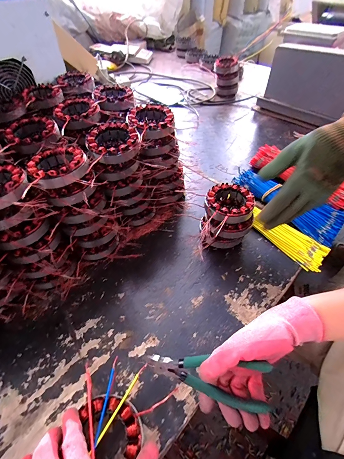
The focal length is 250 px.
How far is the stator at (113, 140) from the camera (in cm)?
41.9
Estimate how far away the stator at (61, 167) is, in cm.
38.0
